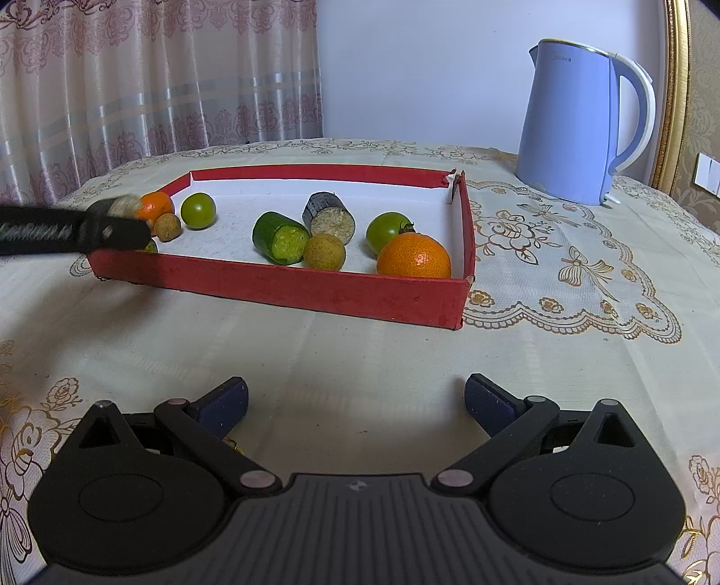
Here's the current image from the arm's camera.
Which side of the blue kettle, left or right in the camera view, faces away from the bigger orange at [408, 254]? right
If the items were numbered upward starting from the bottom of the picture, which of the blue kettle or the bigger orange at [408, 254] gets the smaller number? the bigger orange
If the green tomato at [198, 210] were pushed sideways toward the image's nearest edge, would it go left or right? left
A laser rangefinder at the camera fires one pulse that strikes both the green tomato at [198, 210] and the bigger orange at [408, 254]. Does the reflection off the green tomato at [198, 210] come back later? yes
Suppose someone pokes the blue kettle so it slides left in the picture; does it go away from the centre or toward the centre of the frame? toward the centre
Looking at the front of a transparency of this image, is the bigger orange at [408, 254] on the left or right of the green tomato at [198, 210]? right
